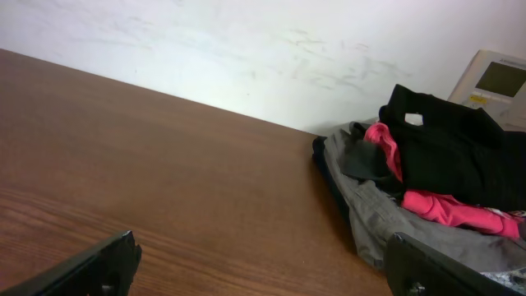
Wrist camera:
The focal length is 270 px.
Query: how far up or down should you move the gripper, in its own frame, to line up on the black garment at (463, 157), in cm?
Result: 7.6 down
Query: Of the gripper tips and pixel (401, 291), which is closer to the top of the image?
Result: The gripper tips
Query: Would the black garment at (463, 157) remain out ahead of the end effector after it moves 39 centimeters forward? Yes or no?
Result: No
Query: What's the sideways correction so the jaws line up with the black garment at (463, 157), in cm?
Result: 24.8 right
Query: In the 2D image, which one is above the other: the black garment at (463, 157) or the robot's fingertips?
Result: The black garment at (463, 157)
